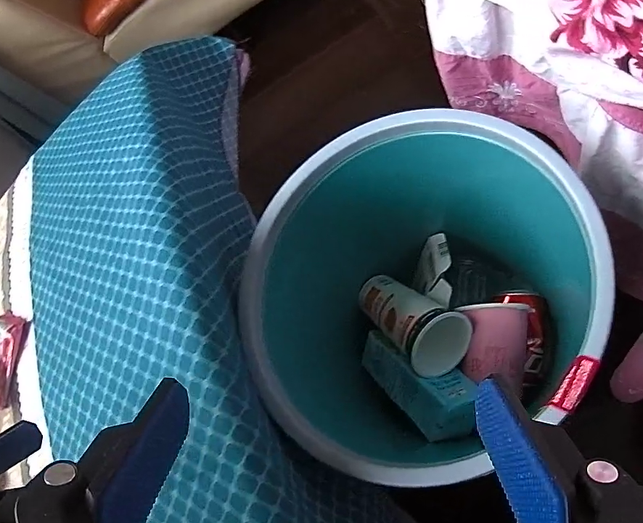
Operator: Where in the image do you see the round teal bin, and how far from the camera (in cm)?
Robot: (591, 250), 21.2 cm
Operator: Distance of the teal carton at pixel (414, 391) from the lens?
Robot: 34.0 cm
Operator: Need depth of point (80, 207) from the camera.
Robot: 35.2 cm
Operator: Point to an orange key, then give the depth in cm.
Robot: Not in the image
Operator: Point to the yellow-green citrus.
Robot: Not visible
